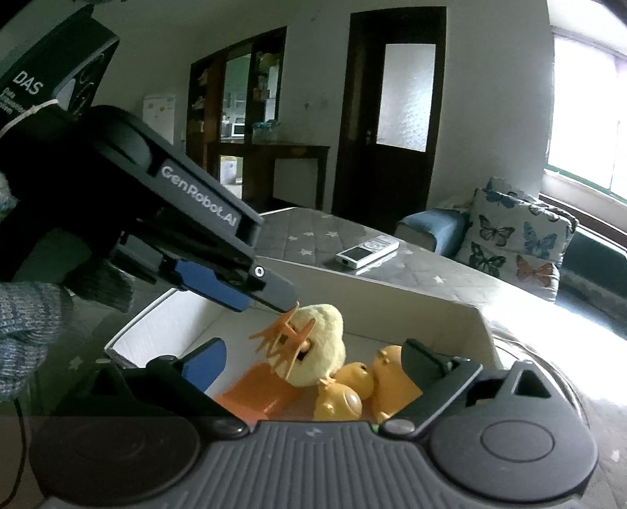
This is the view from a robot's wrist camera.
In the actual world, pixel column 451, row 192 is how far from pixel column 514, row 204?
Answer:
0.55 m.
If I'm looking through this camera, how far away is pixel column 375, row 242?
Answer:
0.53 m.
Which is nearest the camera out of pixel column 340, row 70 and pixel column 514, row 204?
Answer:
Pixel column 514, row 204.
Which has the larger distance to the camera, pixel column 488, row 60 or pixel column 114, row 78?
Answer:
Pixel column 114, row 78.
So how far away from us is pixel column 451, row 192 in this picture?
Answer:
1.75 m.
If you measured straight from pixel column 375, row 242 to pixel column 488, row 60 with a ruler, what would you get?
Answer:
1.85 m.
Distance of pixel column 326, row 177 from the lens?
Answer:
2.48 m.
